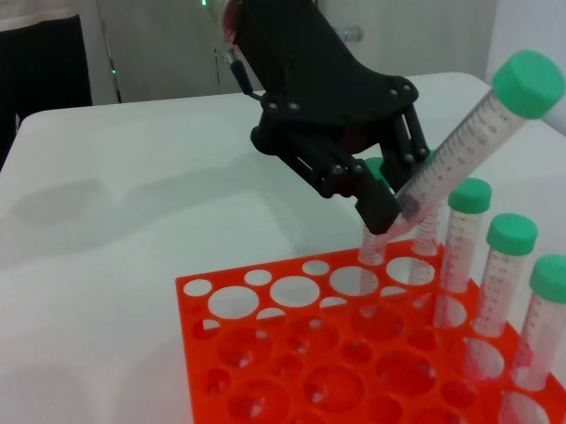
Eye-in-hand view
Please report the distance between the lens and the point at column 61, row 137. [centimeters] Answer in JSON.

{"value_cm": 66}

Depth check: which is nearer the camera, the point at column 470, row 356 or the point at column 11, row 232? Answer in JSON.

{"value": "point at column 470, row 356"}

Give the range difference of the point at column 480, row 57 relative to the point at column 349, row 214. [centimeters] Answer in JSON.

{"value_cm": 56}

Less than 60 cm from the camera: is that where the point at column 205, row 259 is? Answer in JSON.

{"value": true}

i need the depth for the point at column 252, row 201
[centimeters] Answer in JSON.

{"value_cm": 54}

